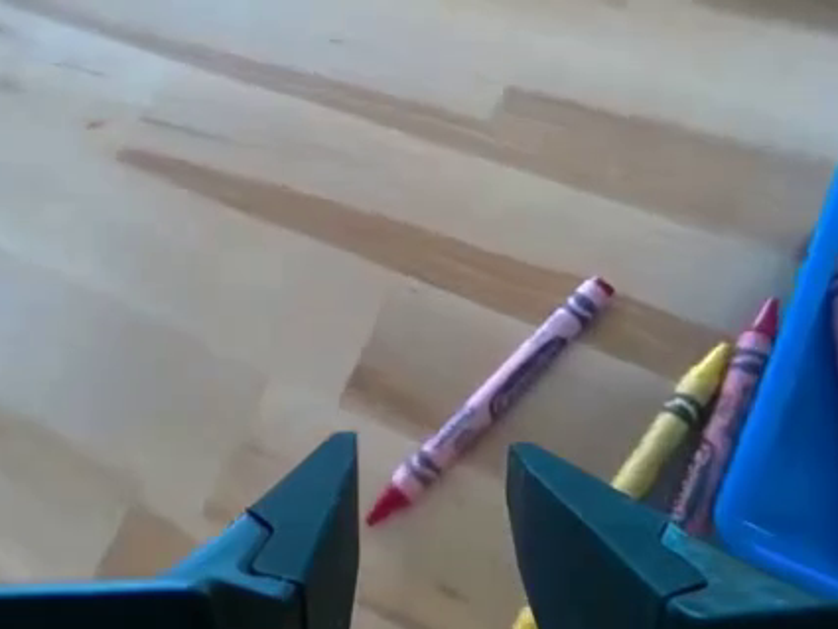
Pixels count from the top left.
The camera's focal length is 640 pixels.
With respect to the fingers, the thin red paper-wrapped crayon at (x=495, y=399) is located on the right.
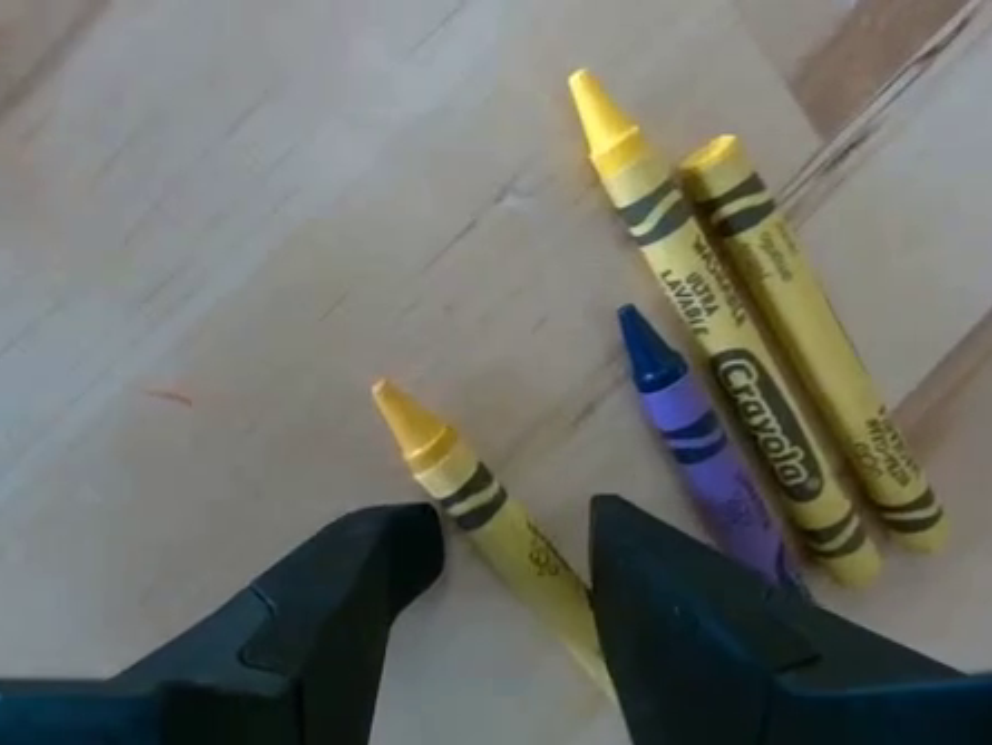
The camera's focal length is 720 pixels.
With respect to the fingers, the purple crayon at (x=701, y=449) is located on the right.
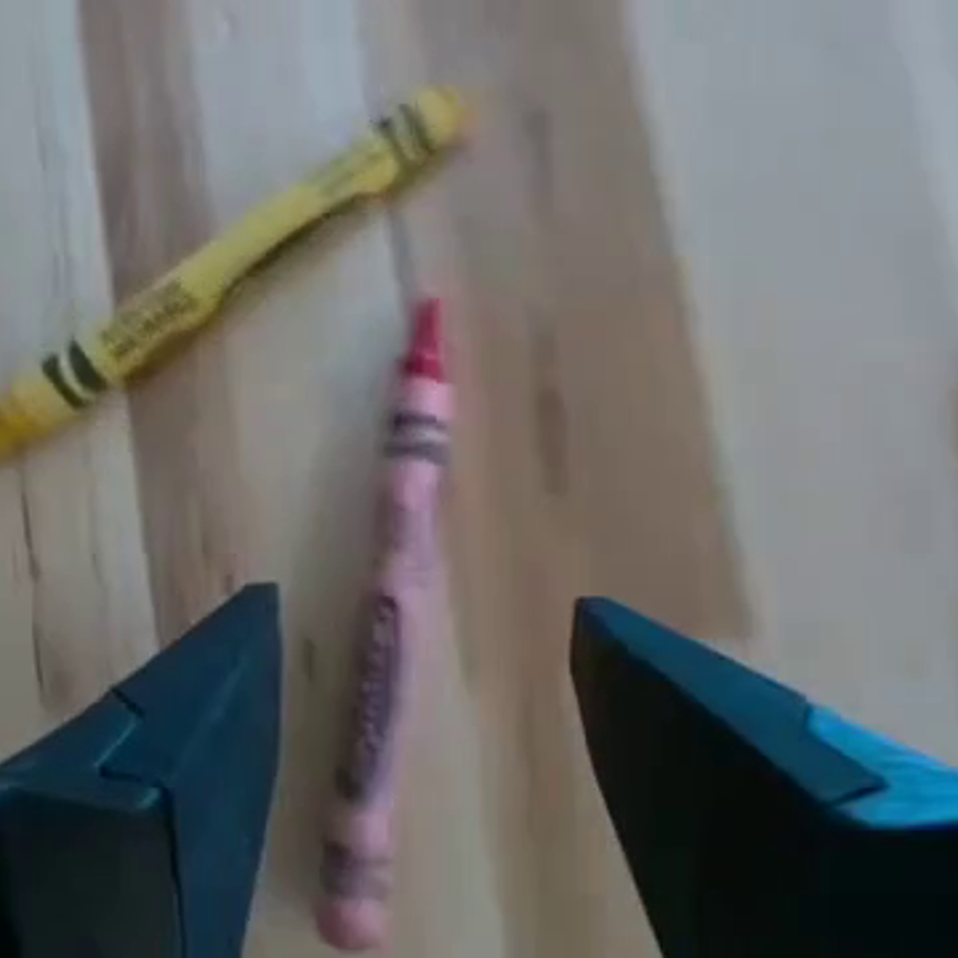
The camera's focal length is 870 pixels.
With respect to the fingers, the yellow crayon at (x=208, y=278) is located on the left.
